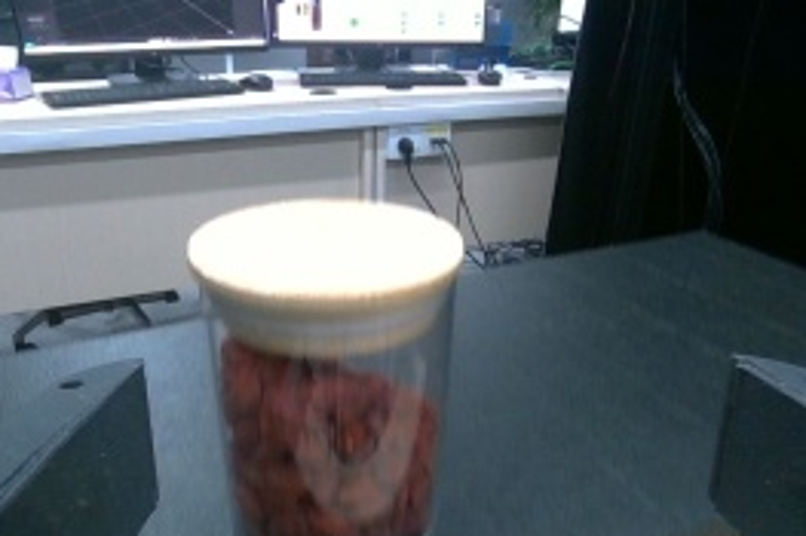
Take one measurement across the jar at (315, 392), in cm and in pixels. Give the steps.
Physical size ≈ 6.1 cm
Edge pixels: (219, 392), (442, 392)
Apparent size = 442 - 219 = 223 px
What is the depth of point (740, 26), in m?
1.204
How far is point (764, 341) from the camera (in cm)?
32.0
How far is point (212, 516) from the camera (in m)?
0.216
